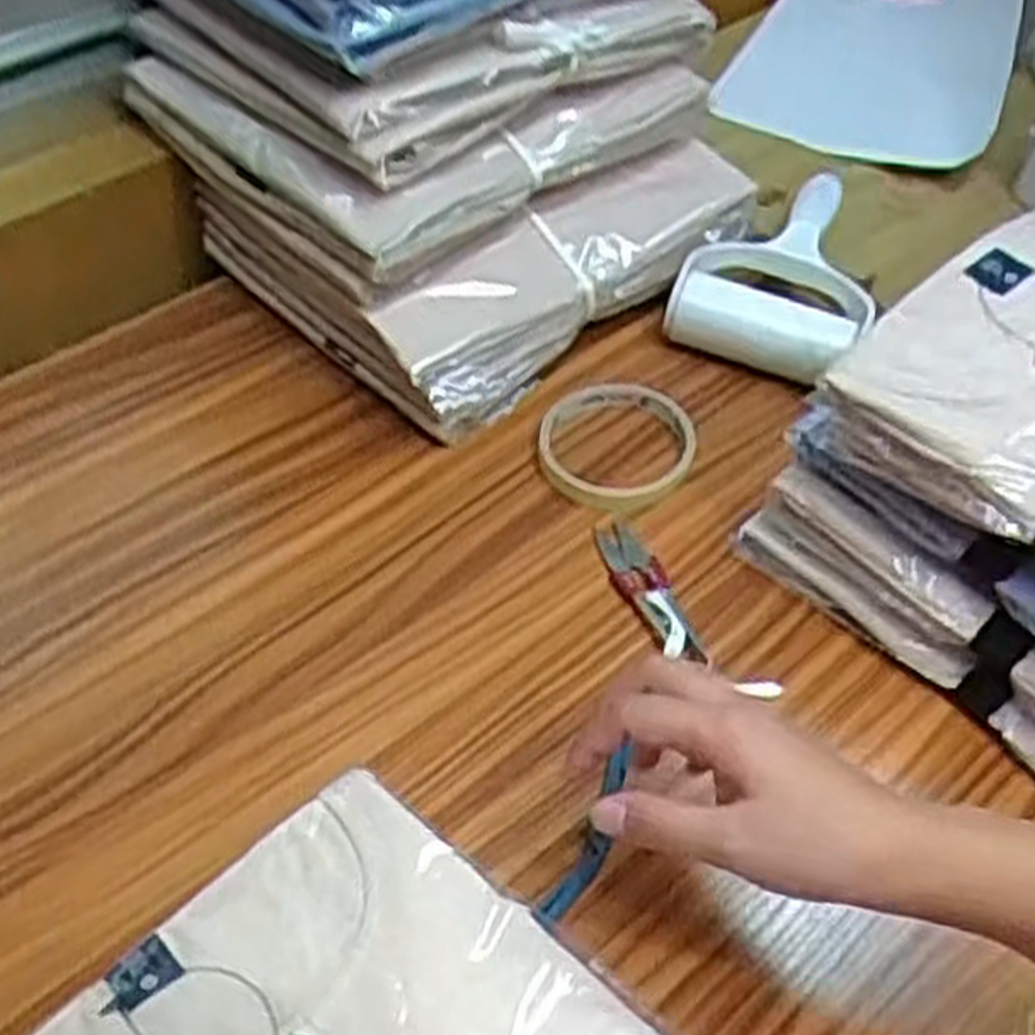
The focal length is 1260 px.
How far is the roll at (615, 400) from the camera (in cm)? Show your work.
Opposite edges: (535, 449), (697, 449)
Real span ≈ 8.7 cm
Span in the image = 697 - 535 = 162 px
Depth = focal length * real span / span in the image = 1260 * 8.7 / 162 = 67.7 cm
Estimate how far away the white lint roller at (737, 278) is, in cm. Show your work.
Opposite edges: (664, 314), (840, 203)
Real span ≈ 12.5 cm
Span in the image = sqrt((840 - 664)^2 + (314 - 203)^2) = 208 px
Depth = focal length * real span / span in the image = 1260 * 12.5 / 208 = 75.7 cm
